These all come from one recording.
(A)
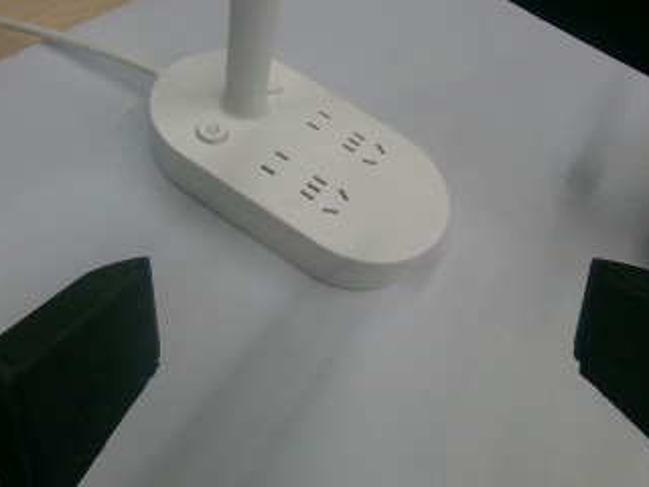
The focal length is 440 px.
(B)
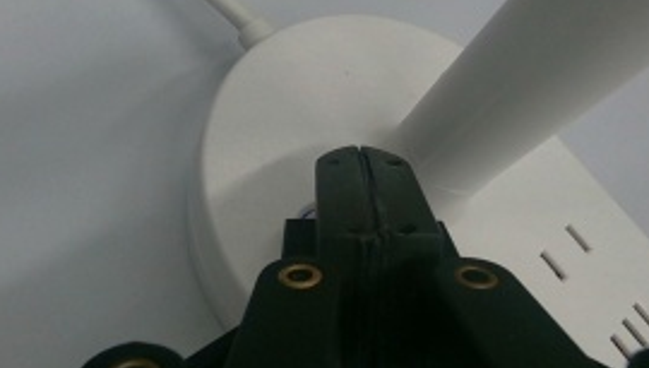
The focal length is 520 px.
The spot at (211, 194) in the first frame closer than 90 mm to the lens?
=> no
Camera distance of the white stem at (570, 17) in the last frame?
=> Somewhere near 72 mm.
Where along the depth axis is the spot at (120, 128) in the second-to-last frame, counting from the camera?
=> That's 255 mm.
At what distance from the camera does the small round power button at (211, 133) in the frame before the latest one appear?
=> 227 mm from the camera.
